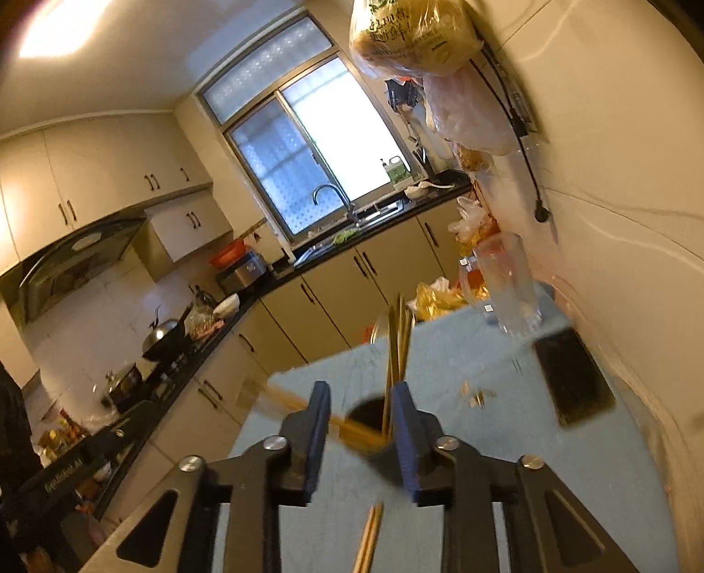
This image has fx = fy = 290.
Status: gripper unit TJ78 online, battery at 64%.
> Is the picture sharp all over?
No, some parts are blurred.
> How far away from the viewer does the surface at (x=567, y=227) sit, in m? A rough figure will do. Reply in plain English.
From where the picture was taken, the surface at (x=567, y=227) is about 0.5 m away.
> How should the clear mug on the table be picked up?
Grip it gently by its handle or sides and keep it upright, since it may be breakable.
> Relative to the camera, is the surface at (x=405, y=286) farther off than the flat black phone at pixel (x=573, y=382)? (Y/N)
Y
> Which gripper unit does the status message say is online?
The status message says gripper unit TJ78 is online.
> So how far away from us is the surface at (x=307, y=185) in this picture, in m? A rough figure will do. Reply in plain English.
Seen from the camera, the surface at (x=307, y=185) lies at a depth of 2.1 m.
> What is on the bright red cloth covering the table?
The table covering is blue, not red.
